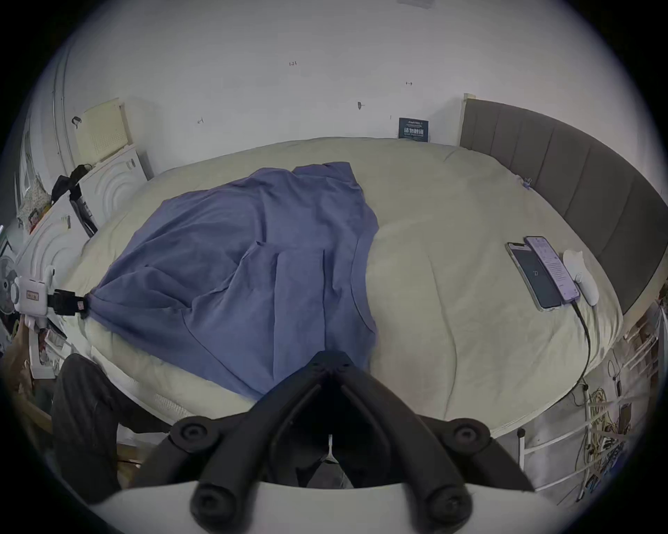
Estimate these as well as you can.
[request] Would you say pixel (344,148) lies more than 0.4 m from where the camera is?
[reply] yes
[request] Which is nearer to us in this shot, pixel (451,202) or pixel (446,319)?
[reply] pixel (446,319)
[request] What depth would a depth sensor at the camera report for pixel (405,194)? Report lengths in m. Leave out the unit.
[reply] 0.374
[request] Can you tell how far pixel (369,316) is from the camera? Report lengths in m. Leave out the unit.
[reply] 0.206
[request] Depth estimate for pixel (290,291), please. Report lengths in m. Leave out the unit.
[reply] 0.228
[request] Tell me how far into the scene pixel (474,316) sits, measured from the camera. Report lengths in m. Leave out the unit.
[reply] 0.191
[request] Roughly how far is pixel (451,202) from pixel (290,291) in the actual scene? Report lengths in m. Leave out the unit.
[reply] 0.354
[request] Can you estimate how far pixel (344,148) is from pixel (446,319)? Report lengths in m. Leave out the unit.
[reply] 0.722
